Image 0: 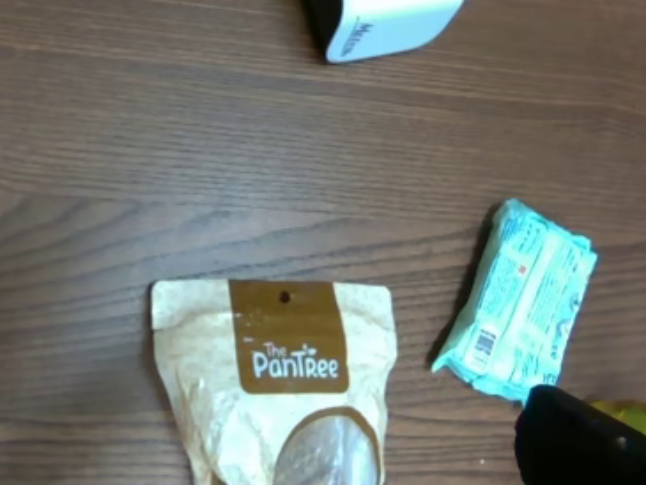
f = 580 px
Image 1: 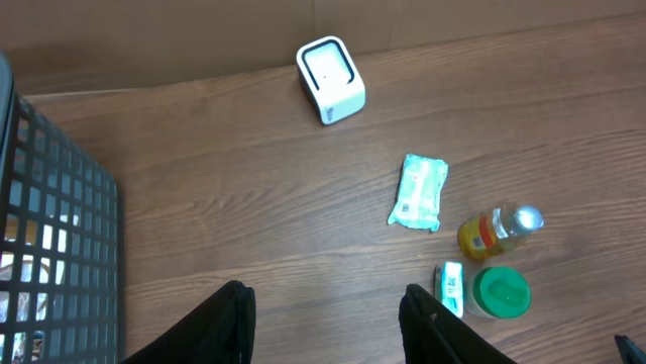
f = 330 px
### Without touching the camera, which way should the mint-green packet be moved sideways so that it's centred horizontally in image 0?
Left.

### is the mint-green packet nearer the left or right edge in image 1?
Right.

